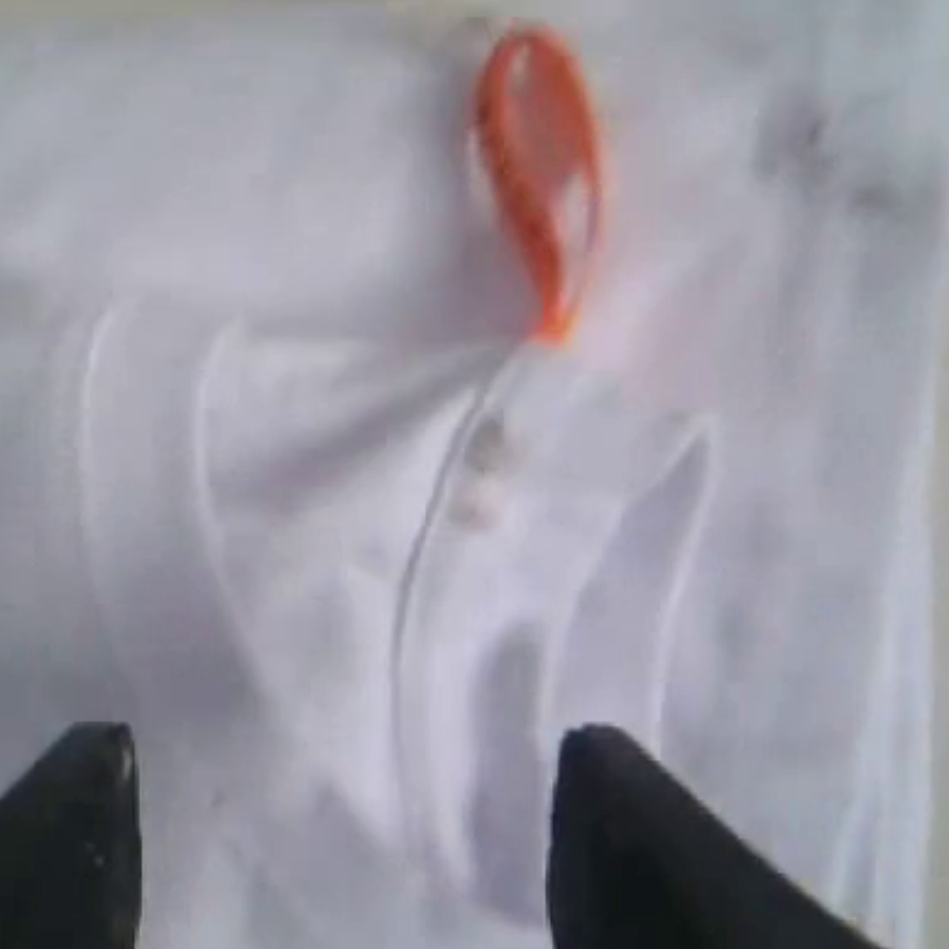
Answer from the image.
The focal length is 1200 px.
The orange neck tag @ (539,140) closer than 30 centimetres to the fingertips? yes
